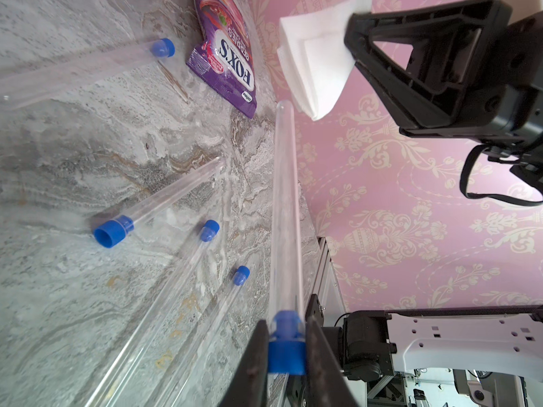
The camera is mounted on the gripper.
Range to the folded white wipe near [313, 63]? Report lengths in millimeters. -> 128 mm
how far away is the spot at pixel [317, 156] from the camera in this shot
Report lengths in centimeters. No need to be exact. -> 62 cm
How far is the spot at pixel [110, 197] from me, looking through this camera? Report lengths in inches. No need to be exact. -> 7 in
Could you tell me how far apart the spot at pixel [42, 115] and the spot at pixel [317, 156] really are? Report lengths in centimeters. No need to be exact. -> 55 cm
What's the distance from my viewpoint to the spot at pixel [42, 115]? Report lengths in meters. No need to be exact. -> 0.15 m
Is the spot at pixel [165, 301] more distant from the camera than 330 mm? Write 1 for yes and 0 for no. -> 0
